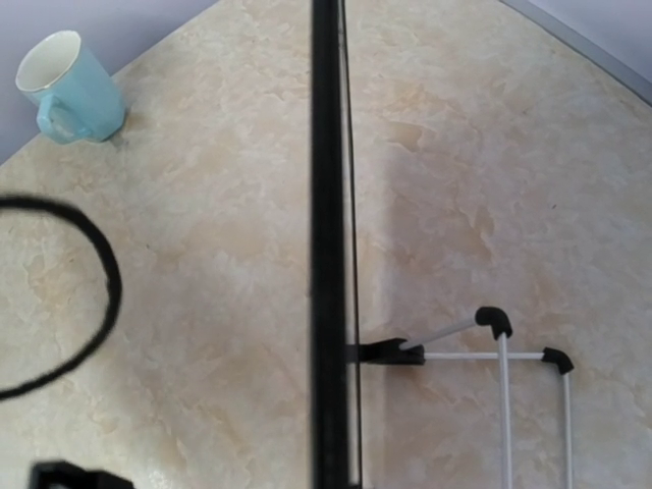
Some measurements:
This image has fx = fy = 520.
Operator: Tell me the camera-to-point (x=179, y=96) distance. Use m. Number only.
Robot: 0.564
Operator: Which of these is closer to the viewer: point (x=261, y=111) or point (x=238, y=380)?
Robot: point (x=238, y=380)
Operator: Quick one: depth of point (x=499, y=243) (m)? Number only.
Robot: 0.407
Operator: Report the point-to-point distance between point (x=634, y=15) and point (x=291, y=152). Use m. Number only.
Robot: 0.352
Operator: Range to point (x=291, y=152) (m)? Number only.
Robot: 0.493
